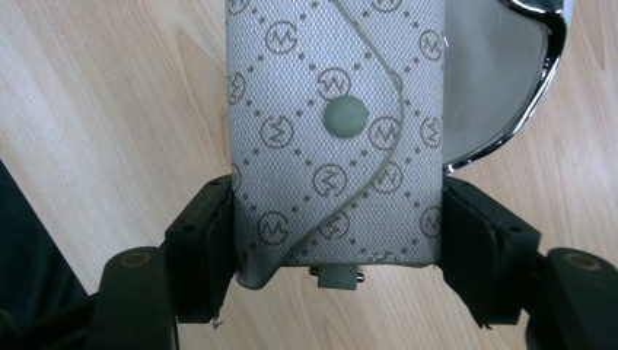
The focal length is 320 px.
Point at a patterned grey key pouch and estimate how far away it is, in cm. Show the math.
Pixel: (335, 61)
Opposite edges: (232, 144), (440, 144)
Apparent span = 440 - 232 = 208 px
Actual span ≈ 5.4 cm
Depth = focal length · actual span / apparent span = 320 · 5.4 / 208 = 8.3 cm
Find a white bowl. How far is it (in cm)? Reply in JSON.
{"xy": [505, 34], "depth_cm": 13.6}
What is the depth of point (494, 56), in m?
0.145
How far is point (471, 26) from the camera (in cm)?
15.5
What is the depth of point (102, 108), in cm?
19.2
